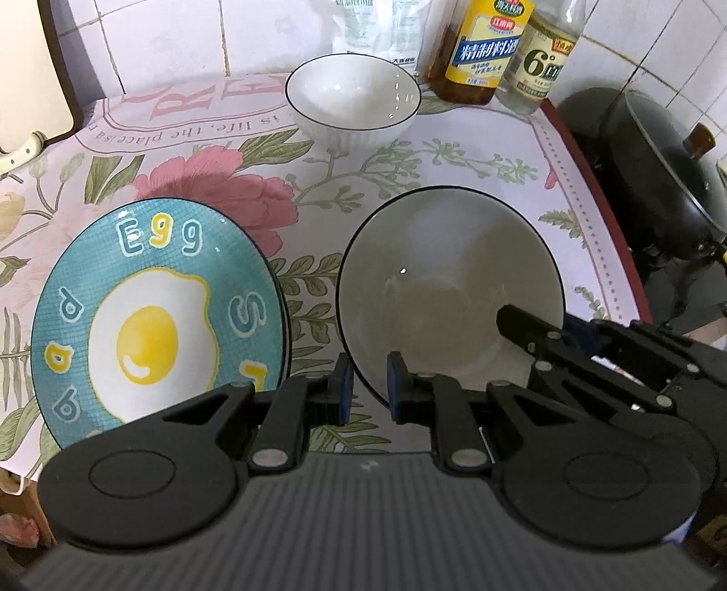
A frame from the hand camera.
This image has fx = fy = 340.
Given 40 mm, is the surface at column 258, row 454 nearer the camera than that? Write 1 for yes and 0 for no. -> 0
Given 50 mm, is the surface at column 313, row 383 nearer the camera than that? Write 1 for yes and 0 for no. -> 0
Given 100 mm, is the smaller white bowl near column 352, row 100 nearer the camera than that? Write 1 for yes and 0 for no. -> 0
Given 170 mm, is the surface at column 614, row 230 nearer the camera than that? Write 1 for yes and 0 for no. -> 0
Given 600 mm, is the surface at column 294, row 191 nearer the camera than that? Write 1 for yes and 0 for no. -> 1
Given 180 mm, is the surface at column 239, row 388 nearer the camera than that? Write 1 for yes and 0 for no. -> 1
